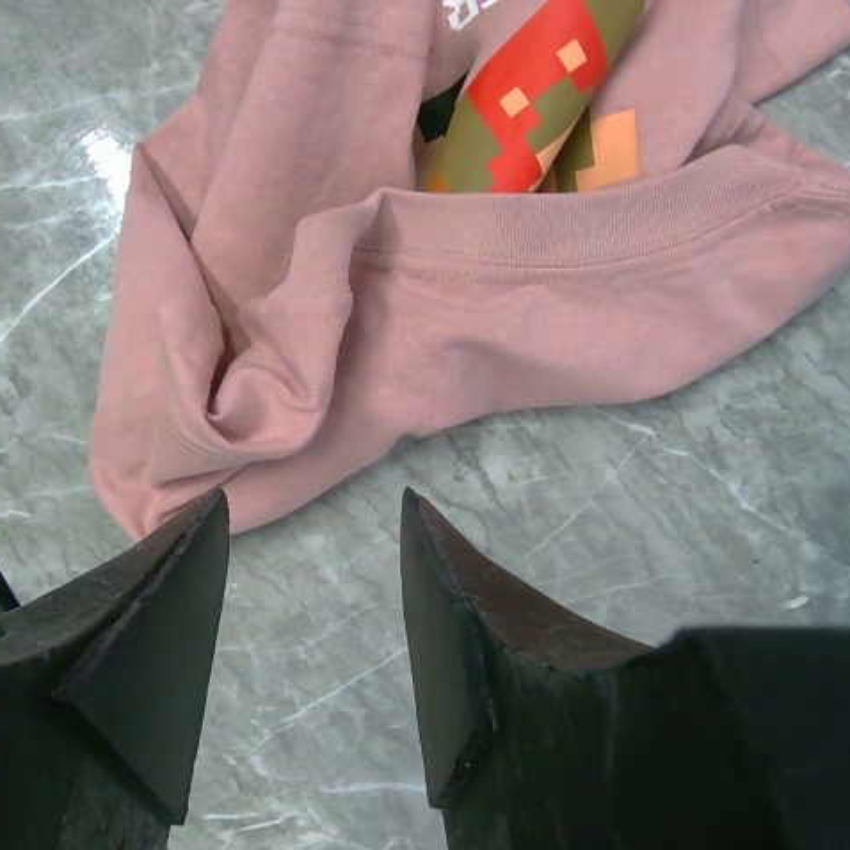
**Question:** What distance lies between the sleeve at (790, 36) and the tips of the gripper, in centimeters? A rough figure will do.
**Answer:** 24

**Question:** remaining fingertip advance to the pink cloth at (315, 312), in centimeters? A rough figure will do.
**Answer:** 8

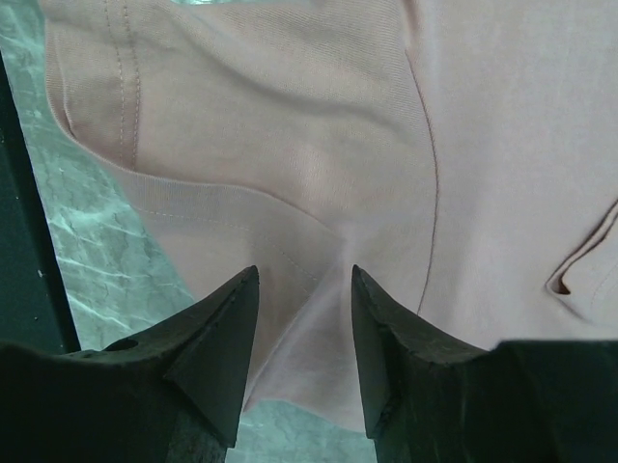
**Question:** What distance lies between the pink cloth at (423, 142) and the tips of the gripper, in centimeters? A rough figure will do.
**Answer:** 7

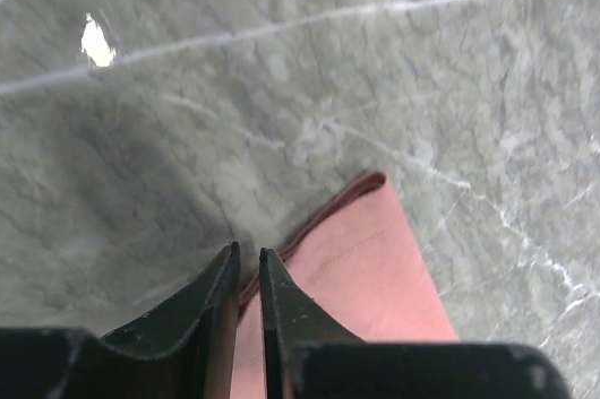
**Question:** What distance lies between the pink cloth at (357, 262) and the tips of the gripper, in centimeters? A rough figure will do.
**Answer:** 6

